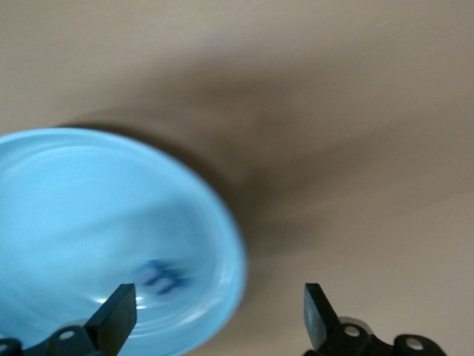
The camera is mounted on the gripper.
Should the jaws be shifted right to match up with the blue plate at pixel <102, 211>? Return a boolean. -> false
Is the blue plate at pixel <102, 211> beyond where the jaws end up after a 2.5 in advance along their pointing direction? Return a boolean. -> false
